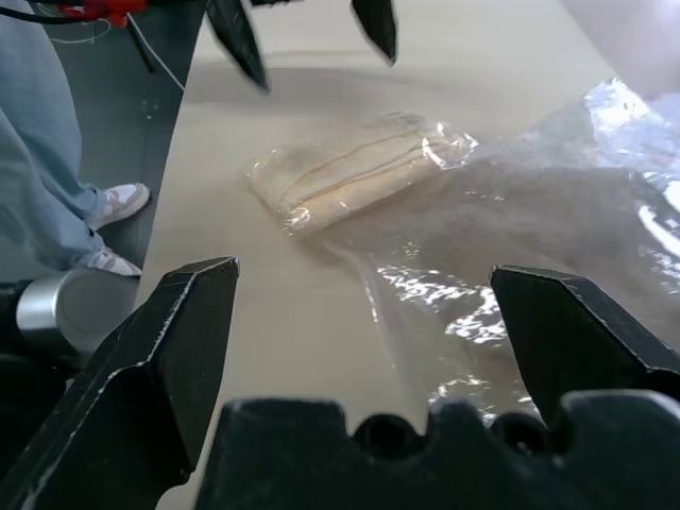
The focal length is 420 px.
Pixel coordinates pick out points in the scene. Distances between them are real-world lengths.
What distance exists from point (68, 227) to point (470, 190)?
109.6 cm

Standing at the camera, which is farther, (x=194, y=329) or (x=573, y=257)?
(x=573, y=257)

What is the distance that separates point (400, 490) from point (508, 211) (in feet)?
0.748

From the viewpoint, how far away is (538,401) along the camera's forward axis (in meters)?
0.080

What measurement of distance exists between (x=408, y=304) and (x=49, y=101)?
100.8cm

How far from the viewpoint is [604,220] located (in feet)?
0.757

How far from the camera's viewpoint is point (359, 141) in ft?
0.910

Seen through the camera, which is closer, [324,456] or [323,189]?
[324,456]

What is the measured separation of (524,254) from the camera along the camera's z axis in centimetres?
22.5

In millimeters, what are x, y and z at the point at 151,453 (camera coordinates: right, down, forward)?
(-27, 29, 60)

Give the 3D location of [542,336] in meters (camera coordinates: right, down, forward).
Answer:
(0.039, 0.015, 0.079)

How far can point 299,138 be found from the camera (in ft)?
0.972

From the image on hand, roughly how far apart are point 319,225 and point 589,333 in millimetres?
186

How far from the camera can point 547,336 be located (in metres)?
0.078

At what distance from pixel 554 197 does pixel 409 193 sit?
8.4 centimetres

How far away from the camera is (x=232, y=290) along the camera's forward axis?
97 millimetres

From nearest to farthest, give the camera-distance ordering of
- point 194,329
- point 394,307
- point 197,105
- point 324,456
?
point 324,456, point 194,329, point 394,307, point 197,105

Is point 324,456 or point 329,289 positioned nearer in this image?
point 324,456

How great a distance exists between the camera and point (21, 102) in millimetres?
837

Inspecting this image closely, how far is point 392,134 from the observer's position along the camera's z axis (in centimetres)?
27.5

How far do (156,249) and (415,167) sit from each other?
0.529 feet

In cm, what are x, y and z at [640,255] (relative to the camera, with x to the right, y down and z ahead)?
(15.5, 0.0, 21.3)

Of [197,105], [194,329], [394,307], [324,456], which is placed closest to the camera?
[324,456]
